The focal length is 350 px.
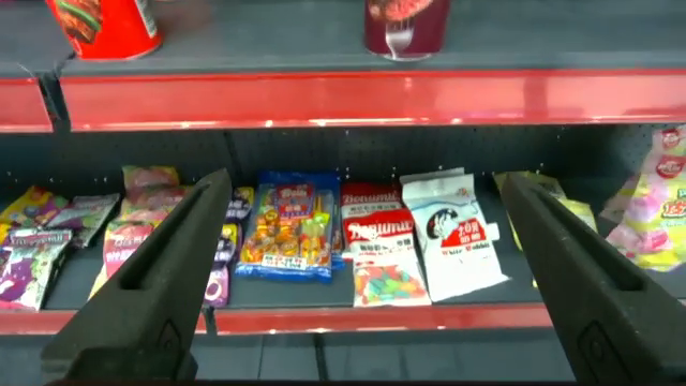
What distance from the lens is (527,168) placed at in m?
0.740

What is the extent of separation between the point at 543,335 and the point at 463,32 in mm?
891

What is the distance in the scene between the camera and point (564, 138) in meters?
0.693

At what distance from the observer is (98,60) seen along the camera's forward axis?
0.271 m

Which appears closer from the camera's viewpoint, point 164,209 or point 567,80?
point 567,80

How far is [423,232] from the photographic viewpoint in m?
0.616

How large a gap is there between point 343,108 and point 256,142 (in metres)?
0.453

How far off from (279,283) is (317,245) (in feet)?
0.304

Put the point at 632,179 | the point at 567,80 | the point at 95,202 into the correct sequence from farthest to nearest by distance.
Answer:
the point at 95,202 → the point at 632,179 → the point at 567,80

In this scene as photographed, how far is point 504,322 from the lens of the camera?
0.588 m

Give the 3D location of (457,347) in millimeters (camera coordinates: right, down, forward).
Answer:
(301, 372, 888)

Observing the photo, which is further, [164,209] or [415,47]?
[164,209]

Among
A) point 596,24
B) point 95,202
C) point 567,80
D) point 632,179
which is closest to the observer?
point 567,80

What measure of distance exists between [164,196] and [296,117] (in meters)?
0.555

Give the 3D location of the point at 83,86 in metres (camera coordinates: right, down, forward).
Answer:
(-0.197, -0.090, 0.265)

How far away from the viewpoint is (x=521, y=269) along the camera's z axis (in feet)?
2.002

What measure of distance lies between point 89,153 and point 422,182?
673 mm

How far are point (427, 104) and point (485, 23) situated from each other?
0.116m

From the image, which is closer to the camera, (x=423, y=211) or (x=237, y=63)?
(x=237, y=63)

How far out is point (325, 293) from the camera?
1.914 ft

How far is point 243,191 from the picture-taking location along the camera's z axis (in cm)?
71.1

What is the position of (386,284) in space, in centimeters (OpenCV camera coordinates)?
(7.8, 13.7, 58.1)

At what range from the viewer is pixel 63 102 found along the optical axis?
0.278 meters
